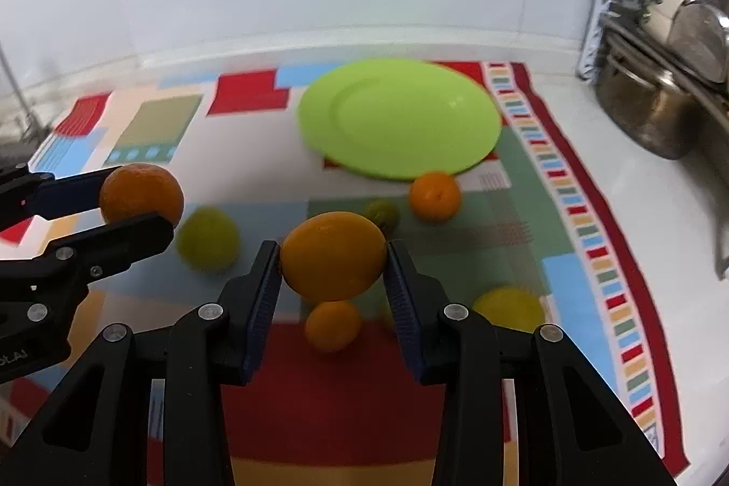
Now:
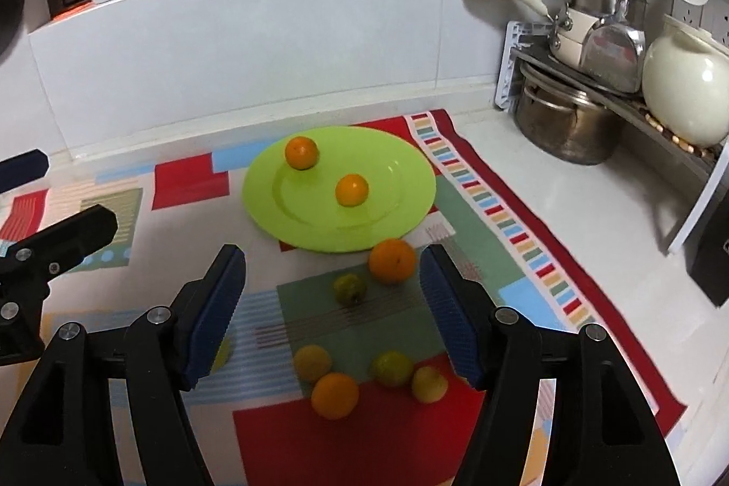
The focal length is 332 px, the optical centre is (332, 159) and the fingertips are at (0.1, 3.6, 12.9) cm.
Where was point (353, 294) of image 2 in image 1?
[382, 221]
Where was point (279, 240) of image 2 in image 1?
[326, 156]
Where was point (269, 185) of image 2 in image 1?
[326, 105]
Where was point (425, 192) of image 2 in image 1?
[486, 136]
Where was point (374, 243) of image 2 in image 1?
[419, 174]
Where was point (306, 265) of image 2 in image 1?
[344, 185]
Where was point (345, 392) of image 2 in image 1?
[342, 325]
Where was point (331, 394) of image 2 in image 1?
[326, 324]
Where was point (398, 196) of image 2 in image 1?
[456, 134]
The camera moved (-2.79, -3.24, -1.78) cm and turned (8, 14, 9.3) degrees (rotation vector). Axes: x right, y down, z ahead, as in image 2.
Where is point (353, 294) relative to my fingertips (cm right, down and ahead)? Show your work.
In image 1: (382, 221)
Lens distortion: small
With the camera's turn undone = (382, 221) rotated by (-8, -14, -9.3) degrees = (314, 267)
Shift in x = 314 - 353 = -39 px
Pixels from centre = 314 - 332 = -18 px
Depth = (focal length × move right - pixels from centre × move ahead) / shift = (332 × (-2.79) - (-18) × (-1.78)) / (-39) = (-926.28 - 32.04) / (-39) = -958.32 / (-39) = 24.6 cm
Right of the camera ≈ 1.6 cm
Down from the camera ≈ 10.6 cm
Offset = (right, down, depth) - fingertips = (1.6, 10.6, 24.6) - (0.1, 3.6, 12.9) = (1.5, 7.0, 11.7) cm
Would closing now pinch that exact spot? no
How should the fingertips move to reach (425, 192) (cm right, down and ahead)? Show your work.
In image 1: (486, 136)
Lens distortion: too large to triangulate
Depth ≈ 35.4 cm
Right of the camera ≈ 10.3 cm
Down from the camera ≈ 3.7 cm
Offset = (right, down, depth) - fingertips = (10.3, 3.7, 35.4) - (0.1, 3.6, 12.9) = (10.2, 0.1, 22.5) cm
Would closing now pinch that exact spot? no
